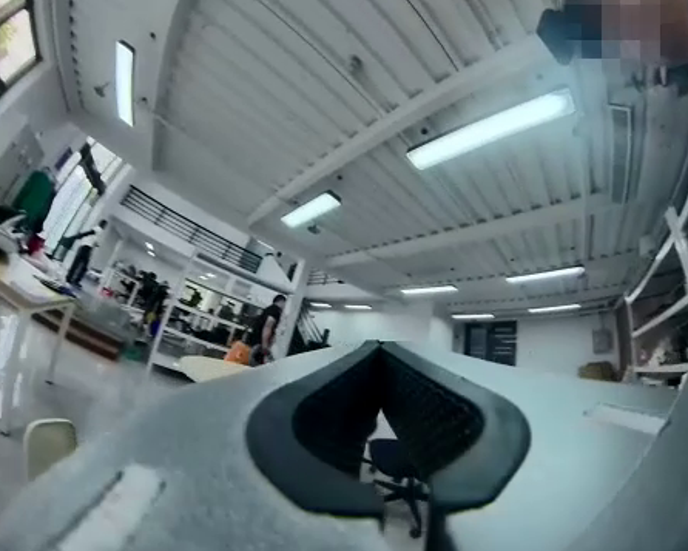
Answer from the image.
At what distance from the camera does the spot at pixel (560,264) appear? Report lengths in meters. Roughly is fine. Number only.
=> 3.1
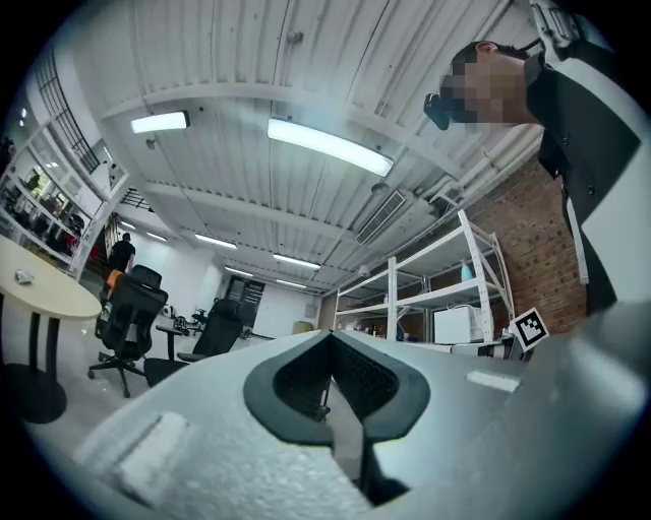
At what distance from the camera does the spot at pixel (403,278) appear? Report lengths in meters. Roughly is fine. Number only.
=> 2.1
